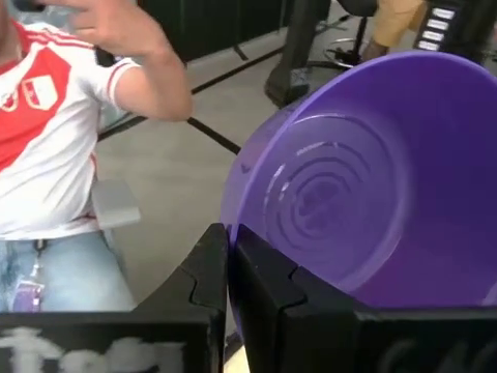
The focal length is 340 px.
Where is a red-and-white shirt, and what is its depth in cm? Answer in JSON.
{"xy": [0, 124], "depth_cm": 62.4}
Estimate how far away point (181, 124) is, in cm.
231.0
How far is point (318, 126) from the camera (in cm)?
13.5
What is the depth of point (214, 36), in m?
2.898
